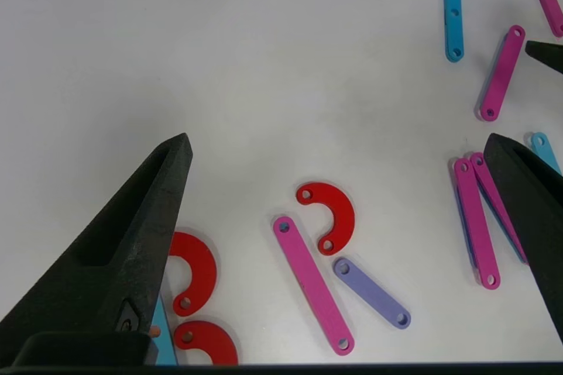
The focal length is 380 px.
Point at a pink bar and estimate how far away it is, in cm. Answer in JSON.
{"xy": [300, 260], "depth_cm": 33.3}
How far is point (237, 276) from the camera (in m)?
0.33
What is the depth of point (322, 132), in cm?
37.5
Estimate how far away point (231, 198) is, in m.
0.34
